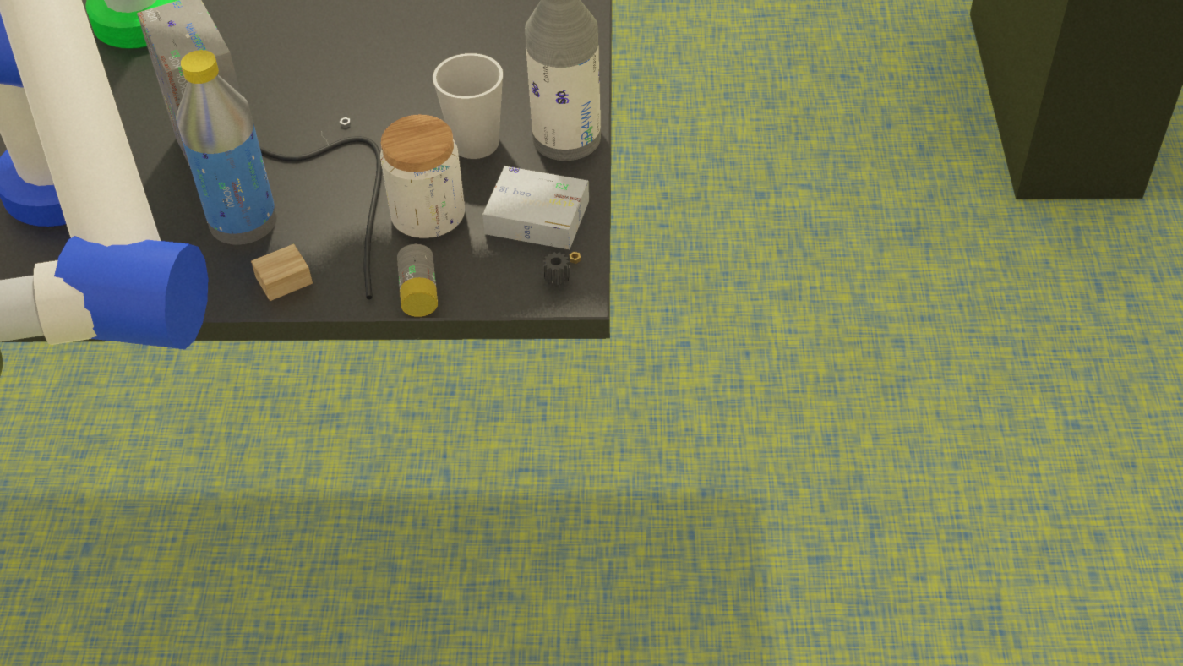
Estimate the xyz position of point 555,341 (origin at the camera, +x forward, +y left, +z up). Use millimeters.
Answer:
(2256, 54, -12)

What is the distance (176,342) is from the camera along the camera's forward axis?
1.20 m

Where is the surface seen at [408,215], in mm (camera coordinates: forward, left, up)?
(1391, 171, 109)

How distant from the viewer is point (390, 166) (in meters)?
1.36

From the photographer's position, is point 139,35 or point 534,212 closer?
point 534,212

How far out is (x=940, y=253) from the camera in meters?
2.36

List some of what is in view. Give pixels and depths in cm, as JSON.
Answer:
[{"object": "battery", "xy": [417, 280], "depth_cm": 133.8}]

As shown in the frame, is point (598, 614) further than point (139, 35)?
Yes

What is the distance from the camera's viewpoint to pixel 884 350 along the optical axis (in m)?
2.23

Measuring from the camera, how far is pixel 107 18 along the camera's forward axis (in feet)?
5.24

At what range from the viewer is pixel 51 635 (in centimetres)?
194.5

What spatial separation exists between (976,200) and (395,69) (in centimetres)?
119.2

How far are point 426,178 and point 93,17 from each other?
0.50m

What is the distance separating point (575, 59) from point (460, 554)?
84.7 centimetres

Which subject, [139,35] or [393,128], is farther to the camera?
[139,35]

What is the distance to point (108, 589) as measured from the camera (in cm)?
198.9

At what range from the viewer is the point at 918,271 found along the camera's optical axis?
2.33m

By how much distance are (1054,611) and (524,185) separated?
0.98 meters
